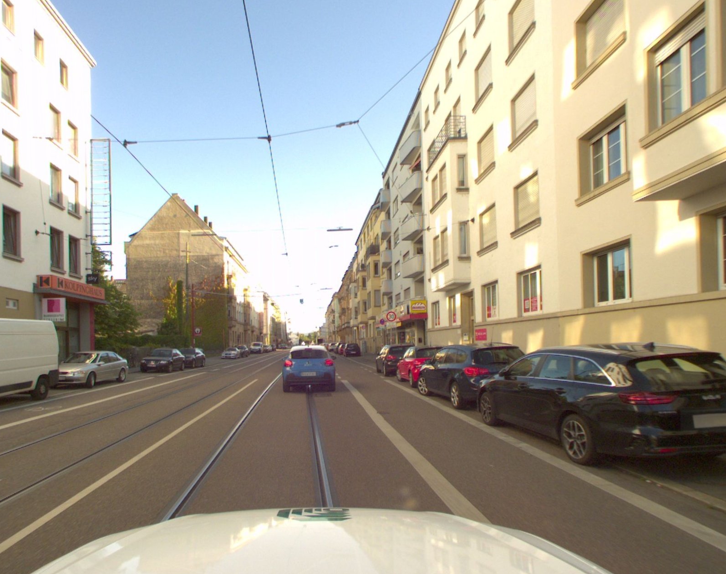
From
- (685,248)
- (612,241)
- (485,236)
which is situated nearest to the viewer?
(685,248)

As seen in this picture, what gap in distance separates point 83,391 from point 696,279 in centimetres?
1750

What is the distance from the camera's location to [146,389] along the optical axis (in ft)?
48.0

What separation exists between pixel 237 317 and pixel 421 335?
49284 mm

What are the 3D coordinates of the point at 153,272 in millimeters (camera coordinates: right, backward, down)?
(-31012, -62274, -2173)

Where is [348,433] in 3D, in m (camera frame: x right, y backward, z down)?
(-0.26, -7.26, 2.44)

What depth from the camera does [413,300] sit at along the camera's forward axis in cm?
2926

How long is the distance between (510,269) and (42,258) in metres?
20.4

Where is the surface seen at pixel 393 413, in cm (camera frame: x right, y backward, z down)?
(61, -939, 270)

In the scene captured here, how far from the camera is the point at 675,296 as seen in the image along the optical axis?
1002 centimetres

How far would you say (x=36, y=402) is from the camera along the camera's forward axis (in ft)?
38.1

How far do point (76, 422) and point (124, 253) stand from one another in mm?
61766

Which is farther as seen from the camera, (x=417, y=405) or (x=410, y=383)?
(x=410, y=383)

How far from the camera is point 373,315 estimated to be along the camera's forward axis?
157 feet

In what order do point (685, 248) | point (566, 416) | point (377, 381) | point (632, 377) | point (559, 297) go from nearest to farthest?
point (632, 377)
point (566, 416)
point (685, 248)
point (559, 297)
point (377, 381)

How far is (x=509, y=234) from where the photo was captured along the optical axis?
58.8 feet

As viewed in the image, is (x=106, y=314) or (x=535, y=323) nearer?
(x=535, y=323)

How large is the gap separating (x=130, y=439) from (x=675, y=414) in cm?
736

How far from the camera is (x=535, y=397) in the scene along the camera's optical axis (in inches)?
267

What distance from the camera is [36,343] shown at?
40.0ft

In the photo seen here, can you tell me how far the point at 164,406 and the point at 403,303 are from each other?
84.7 feet

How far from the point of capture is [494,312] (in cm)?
1962

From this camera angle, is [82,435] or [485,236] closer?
[82,435]
